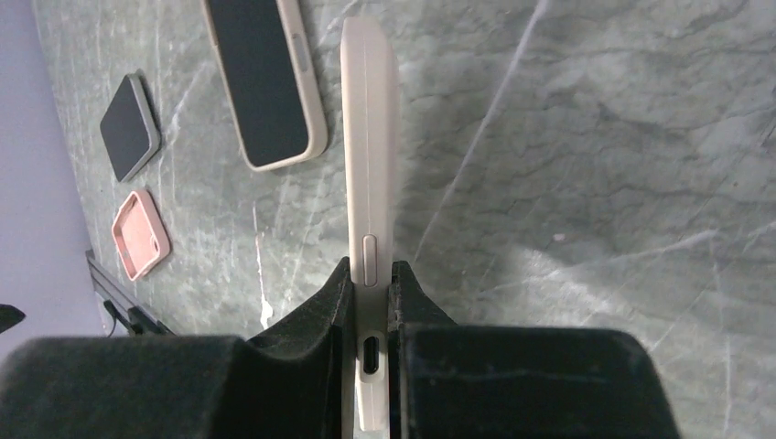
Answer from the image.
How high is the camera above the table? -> It's 5.9 inches up.
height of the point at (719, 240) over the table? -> It's 0.0 inches up.
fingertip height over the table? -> The tips are 1.9 inches up.
